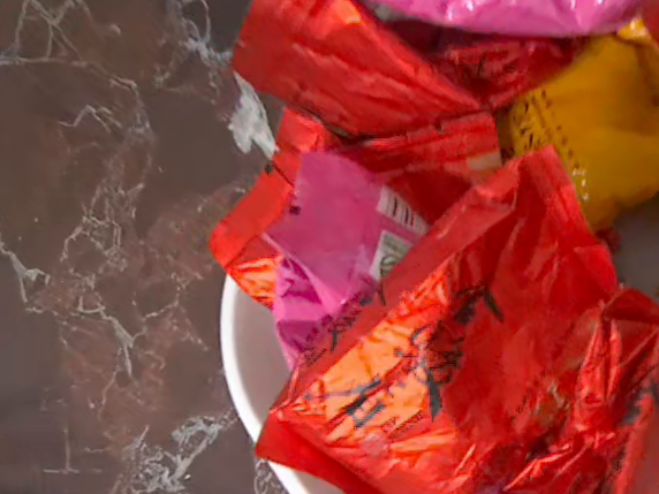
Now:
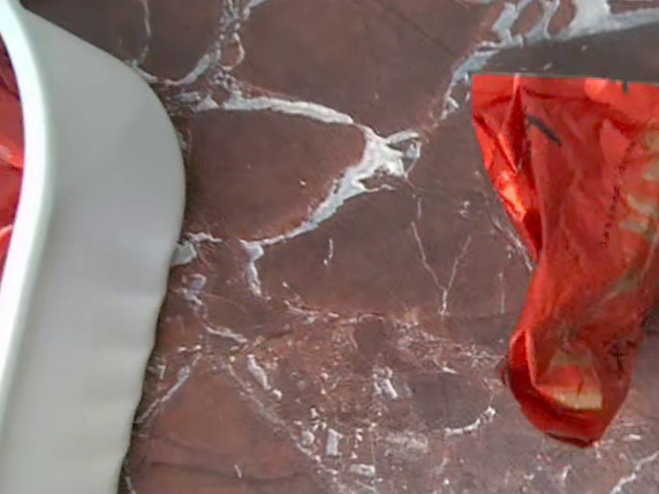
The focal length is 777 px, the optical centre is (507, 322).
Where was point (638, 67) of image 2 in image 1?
out of view
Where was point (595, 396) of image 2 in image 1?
out of view
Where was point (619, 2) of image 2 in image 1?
out of view
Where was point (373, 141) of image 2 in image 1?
out of view
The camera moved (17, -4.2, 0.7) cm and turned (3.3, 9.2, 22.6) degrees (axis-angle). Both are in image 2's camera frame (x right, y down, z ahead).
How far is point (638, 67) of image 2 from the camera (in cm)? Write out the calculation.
In image 1: out of view, so can't triangulate
Depth by eye ≈ 19.8 cm
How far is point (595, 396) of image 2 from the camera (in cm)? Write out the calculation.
In image 1: out of view, so can't triangulate
Depth by eye ≈ 16.6 cm
